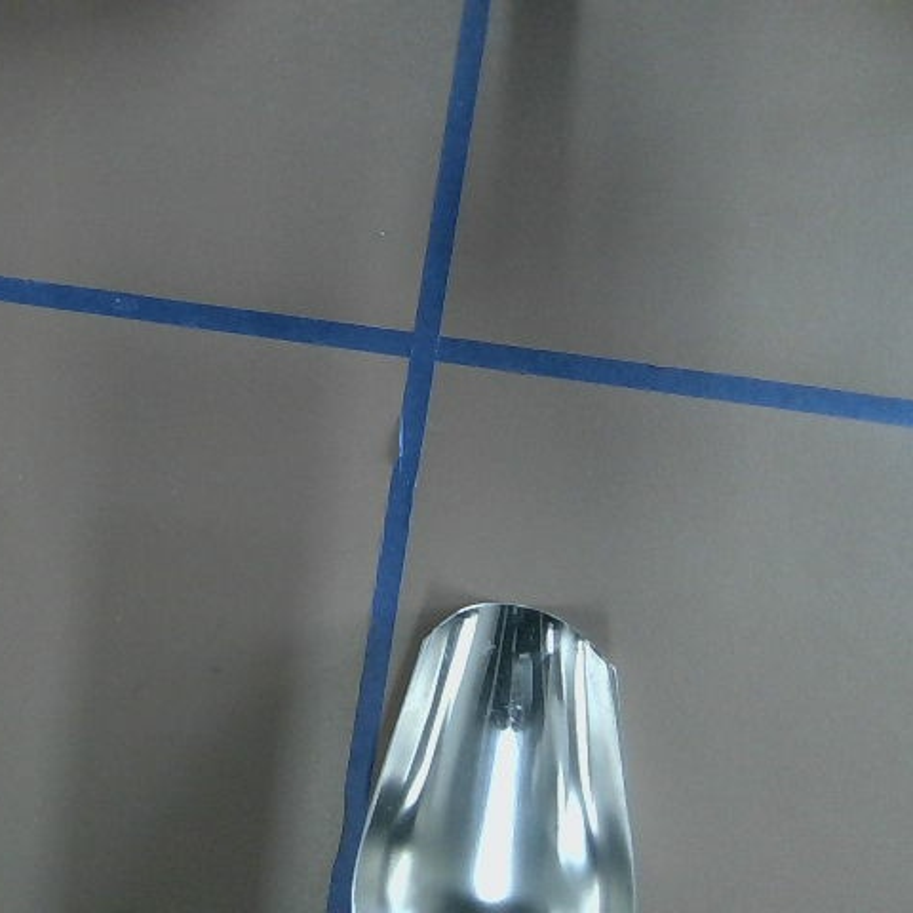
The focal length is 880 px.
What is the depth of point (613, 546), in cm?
33.7
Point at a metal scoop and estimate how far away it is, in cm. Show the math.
Position in the image: (497, 816)
Edge pixels: (387, 757), (621, 757)
Apparent size = 621 - 387 = 234 px
Physical size ≈ 8.5 cm
Depth = focal length × physical size / apparent size = 880 × 8.5 / 234 = 32.0 cm
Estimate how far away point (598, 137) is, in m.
0.336
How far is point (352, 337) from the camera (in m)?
0.344
